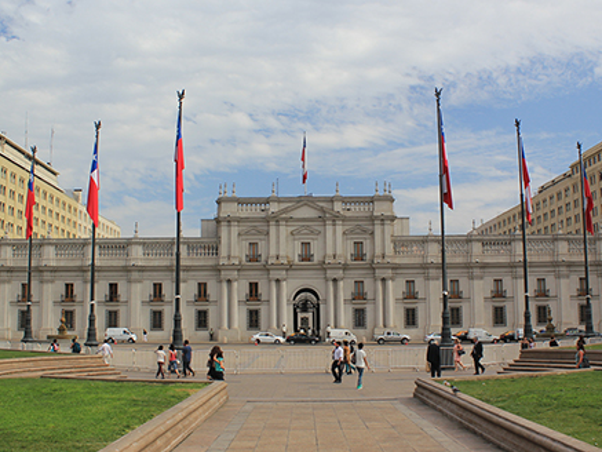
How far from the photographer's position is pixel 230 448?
12.0 m

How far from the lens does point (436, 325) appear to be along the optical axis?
220 ft

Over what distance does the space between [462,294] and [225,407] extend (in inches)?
2094

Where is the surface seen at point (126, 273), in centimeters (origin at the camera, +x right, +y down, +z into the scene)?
(-1807, 491, 6890)

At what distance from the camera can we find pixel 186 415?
13305 millimetres

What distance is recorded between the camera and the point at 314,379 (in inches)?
1089

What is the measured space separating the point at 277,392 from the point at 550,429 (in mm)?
12864

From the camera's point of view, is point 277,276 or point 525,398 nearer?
point 525,398

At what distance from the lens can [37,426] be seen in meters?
11.3

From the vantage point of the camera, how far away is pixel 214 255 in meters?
69.6

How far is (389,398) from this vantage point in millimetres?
20124

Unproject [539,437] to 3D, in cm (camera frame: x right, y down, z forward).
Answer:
(359, 318, 998)

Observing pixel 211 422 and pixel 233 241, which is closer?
pixel 211 422

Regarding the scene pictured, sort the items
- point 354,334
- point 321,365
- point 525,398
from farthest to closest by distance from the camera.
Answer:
point 354,334 → point 321,365 → point 525,398

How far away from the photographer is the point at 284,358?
3126 cm

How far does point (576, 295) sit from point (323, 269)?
85.6 ft

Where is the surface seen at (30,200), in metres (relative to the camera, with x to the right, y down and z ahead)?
(-17.86, -1.69, 44.11)

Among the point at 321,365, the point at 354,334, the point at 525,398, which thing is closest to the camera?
the point at 525,398

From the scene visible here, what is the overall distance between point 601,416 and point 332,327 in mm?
56451

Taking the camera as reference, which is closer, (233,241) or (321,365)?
(321,365)

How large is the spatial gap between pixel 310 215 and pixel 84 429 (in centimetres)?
5846

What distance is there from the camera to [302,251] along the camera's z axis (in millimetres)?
69318

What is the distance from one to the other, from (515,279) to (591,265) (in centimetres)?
799
